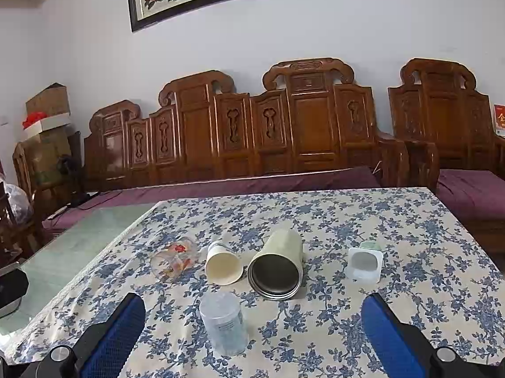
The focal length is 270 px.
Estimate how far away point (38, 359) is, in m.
0.338
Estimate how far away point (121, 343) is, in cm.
9.0
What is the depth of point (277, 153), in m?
1.510
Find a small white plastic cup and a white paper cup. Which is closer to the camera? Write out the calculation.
Small white plastic cup: at (221, 313), depth ≈ 33.4 cm
White paper cup: at (223, 266), depth ≈ 50.5 cm
Compare the depths: 33.4 < 50.5
Closer: small white plastic cup
